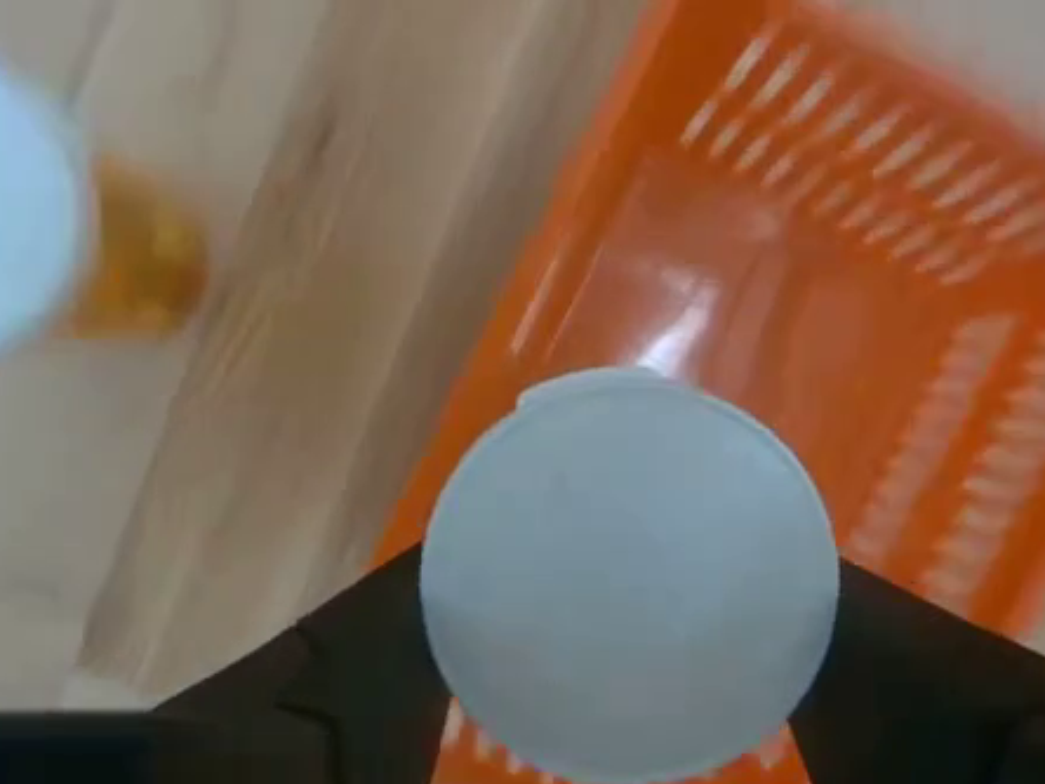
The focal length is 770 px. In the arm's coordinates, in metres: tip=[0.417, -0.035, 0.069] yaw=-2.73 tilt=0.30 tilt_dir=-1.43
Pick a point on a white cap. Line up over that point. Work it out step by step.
White cap: at (629, 573)
Going straight down, the gripper lands at: (607, 558)
Error right in the image ≈ -0.002 m
Error up in the image ≈ 0.005 m
Image right, in the arm's axes = (cos(yaw), sin(yaw)) = (cos(-2.73), sin(-2.73)) = (-0.916, -0.400)
Image up, in the arm's axes = (-sin(yaw), cos(yaw)) = (0.400, -0.916)
Move = error right × image right + error up × image up = -0.002 × (-0.916, -0.400) + 0.005 × (0.400, -0.916) = (0.004, -0.004) m
Target = tip + move = (0.417, -0.035) + (0.004, -0.004) = (0.421, -0.039) m
Distance to move = √(0.004² + (-0.004)²) = 0.006 m
Already lined up (within 0.02 m)? 0.006 < 0.02, so yes
